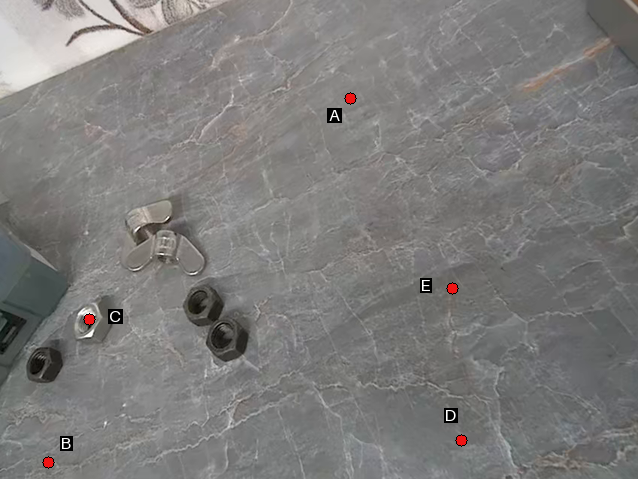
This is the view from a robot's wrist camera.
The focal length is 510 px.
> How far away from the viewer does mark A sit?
About 34.3 cm.
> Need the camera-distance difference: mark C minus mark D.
Around 10.1 cm deeper.
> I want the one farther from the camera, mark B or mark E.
Mark B, it's more distant.
